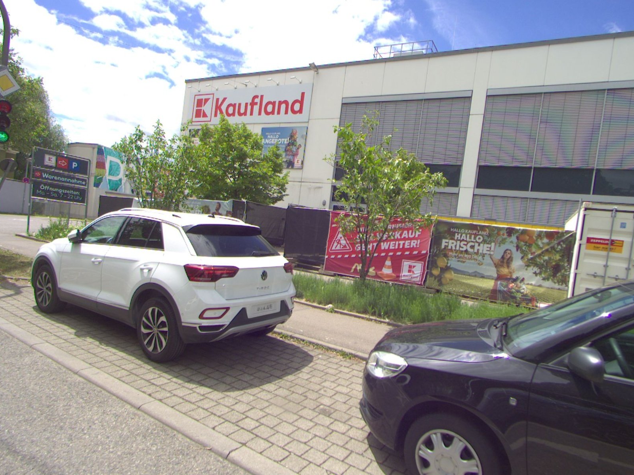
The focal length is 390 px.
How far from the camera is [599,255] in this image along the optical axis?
9.46 metres

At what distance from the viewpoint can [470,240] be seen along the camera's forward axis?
10997 mm

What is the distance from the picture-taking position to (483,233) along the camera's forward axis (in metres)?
10.8

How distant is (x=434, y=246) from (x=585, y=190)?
34.5 ft

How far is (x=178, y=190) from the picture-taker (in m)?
12.7

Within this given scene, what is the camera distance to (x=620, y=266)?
9.25 metres

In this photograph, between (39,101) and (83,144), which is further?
(83,144)

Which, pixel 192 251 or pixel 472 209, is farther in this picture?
pixel 472 209

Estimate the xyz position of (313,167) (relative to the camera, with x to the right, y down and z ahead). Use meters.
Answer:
(-0.23, -4.12, 24.06)

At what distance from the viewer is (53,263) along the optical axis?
5.31 meters

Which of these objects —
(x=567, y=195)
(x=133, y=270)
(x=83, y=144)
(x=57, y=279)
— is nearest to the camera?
(x=133, y=270)

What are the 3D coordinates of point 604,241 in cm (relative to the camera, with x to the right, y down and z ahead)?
(692, 9, 943)

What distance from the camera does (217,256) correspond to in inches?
162

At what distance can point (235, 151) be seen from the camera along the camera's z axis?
1997 centimetres

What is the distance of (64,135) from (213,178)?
52955mm

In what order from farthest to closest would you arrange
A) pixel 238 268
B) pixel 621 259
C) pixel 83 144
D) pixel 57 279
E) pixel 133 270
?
pixel 83 144 → pixel 621 259 → pixel 57 279 → pixel 133 270 → pixel 238 268

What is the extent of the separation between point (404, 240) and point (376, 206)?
3.92m

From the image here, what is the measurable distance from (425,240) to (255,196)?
1047 centimetres

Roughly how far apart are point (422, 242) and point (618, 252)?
4.69 m

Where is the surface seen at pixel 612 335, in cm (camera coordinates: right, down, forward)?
(151, 48, 200)

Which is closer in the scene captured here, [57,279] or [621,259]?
[57,279]

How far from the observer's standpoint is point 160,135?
12.3 m

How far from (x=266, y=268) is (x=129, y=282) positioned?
155cm
